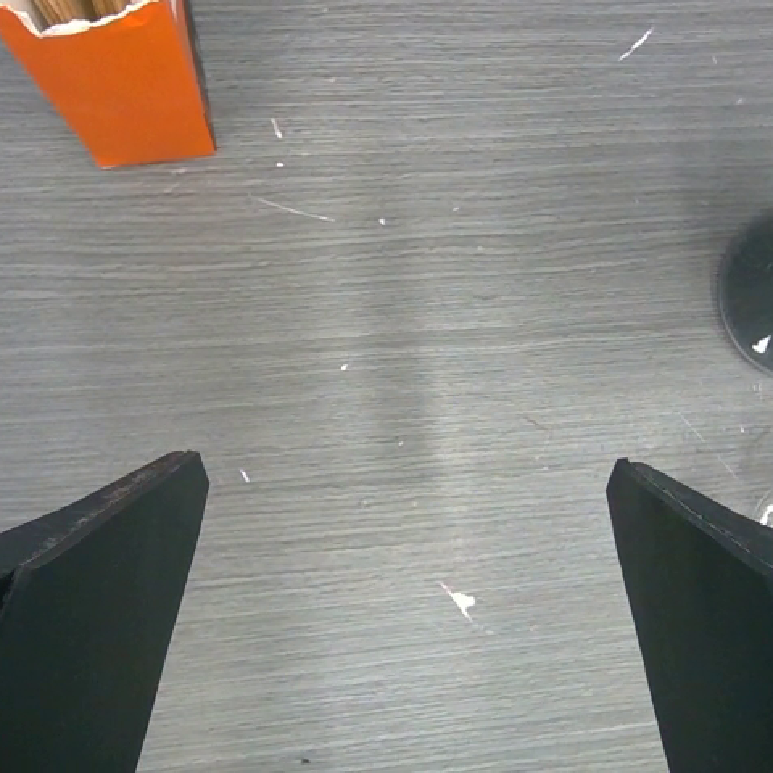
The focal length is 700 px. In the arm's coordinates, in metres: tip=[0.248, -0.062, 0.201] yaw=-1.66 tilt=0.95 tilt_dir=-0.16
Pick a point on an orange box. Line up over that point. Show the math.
Orange box: at (116, 73)
Going straight down, the gripper lands at: (368, 455)
Offset right in the picture ≈ -0.090 m
Offset up in the picture ≈ 0.131 m
Picture right, in the arm's axes = (cos(yaw), sin(yaw)) = (cos(-1.66), sin(-1.66)) = (-0.089, -0.996)
Picture up, in the arm's axes = (-sin(yaw), cos(yaw)) = (0.996, -0.089)
Move = offset right × picture right + offset up × picture up = -0.090 × (-0.089, -0.996) + 0.131 × (0.996, -0.089) = (0.138, 0.078) m
New position = tip + move = (0.248, -0.062) + (0.138, 0.078) = (0.386, 0.016) m
Distance to move = √(0.138² + 0.078²) = 0.159 m
Lined up before moving (within 0.02 m)? 0.159 ≥ 0.02, so no
